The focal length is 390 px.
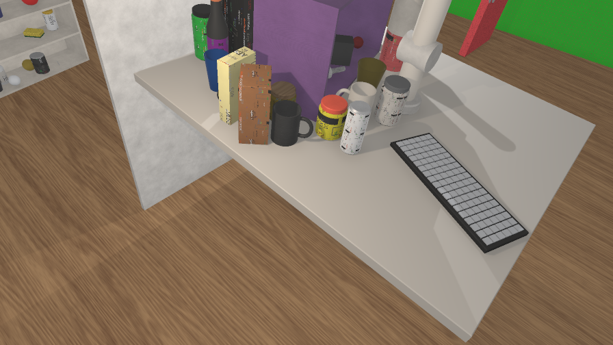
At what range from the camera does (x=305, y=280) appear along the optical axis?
1599 mm

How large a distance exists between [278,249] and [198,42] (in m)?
0.91

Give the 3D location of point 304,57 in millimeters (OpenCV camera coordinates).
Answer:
(-4, -283, 960)

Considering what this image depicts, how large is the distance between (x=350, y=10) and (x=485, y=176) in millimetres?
733

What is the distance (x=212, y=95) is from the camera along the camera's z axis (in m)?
1.10

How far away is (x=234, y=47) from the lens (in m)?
1.18

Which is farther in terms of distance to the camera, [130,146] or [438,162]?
[130,146]

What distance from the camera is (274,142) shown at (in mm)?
988

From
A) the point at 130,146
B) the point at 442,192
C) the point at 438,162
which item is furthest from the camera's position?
the point at 130,146

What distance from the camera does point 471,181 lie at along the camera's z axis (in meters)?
0.95

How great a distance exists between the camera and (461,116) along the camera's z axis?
117.1 centimetres

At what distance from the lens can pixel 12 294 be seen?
4.673 feet

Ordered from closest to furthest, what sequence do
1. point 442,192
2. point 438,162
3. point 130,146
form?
1. point 442,192
2. point 438,162
3. point 130,146

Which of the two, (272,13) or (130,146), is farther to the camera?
(130,146)

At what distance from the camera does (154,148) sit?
1593mm

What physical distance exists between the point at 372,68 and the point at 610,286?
1.53 metres

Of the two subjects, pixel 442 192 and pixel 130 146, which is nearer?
pixel 442 192

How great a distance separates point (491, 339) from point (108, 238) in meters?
1.59

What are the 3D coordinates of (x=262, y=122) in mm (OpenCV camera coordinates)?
(-105, -118, 931)

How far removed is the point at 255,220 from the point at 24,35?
1787mm

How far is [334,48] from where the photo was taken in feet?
4.06

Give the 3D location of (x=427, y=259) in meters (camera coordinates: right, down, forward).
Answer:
(0.246, 0.178, 0.796)

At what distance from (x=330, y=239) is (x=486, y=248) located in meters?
0.99
